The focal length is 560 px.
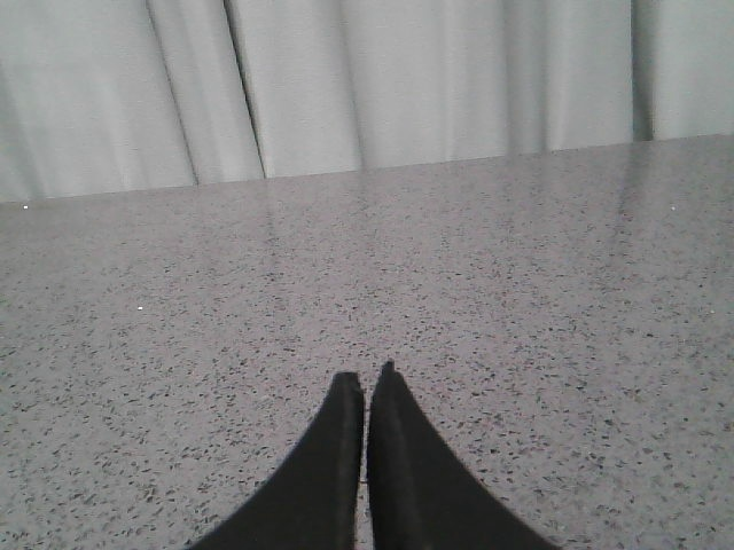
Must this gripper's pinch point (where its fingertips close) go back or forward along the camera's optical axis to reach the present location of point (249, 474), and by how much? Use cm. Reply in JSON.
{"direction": "forward", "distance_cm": 10.4}

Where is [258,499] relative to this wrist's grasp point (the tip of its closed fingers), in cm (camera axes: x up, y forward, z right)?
(0.2, -4.6, -1.3)

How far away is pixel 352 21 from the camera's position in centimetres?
57.0

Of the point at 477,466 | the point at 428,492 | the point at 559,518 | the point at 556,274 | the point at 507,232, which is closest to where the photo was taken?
the point at 428,492

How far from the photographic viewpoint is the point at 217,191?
569 millimetres

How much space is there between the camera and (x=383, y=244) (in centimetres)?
41.5

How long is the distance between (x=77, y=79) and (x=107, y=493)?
451 millimetres

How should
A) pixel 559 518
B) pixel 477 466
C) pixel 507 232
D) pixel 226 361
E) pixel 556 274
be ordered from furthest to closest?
pixel 507 232, pixel 556 274, pixel 226 361, pixel 477 466, pixel 559 518

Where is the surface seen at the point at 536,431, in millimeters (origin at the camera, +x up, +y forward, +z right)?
(-72, 228, 67)

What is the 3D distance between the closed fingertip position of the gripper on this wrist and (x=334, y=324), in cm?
20.1

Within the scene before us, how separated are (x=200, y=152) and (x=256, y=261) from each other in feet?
0.76

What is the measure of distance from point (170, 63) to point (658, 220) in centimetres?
45.7

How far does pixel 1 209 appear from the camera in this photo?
0.58 m

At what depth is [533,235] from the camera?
40.7 cm

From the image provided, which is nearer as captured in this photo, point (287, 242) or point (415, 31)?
point (287, 242)

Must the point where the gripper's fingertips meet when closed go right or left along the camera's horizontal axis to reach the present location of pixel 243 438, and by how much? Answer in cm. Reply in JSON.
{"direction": "left", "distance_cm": 5.2}

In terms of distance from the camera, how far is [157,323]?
13.19 inches

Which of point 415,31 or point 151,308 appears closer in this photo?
point 151,308

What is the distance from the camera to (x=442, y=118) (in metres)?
0.58

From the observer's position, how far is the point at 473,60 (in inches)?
21.74

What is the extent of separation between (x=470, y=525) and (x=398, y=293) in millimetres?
277

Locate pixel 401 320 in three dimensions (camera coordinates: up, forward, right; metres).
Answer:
(-0.038, 0.315, 0.019)

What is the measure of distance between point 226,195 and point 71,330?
9.58 inches

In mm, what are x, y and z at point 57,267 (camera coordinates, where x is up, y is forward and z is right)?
(-11, 427, -232)

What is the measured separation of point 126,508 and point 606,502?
0.17m

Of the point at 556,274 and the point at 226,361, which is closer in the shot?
the point at 226,361

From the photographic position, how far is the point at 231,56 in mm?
544
